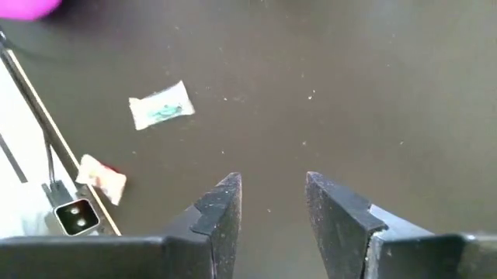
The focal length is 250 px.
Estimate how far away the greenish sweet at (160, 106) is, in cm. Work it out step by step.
Real span: about 3.5 cm
Edges: (156, 93), (165, 120)
Span in the image = sqrt((165 - 156)^2 + (120 - 93)^2) = 28 px
Distance from the camera = focal length * real span / span in the image = 250 * 3.5 / 28 = 31.2 cm
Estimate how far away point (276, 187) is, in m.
0.269
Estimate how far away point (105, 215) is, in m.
0.350
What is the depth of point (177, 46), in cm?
28.9
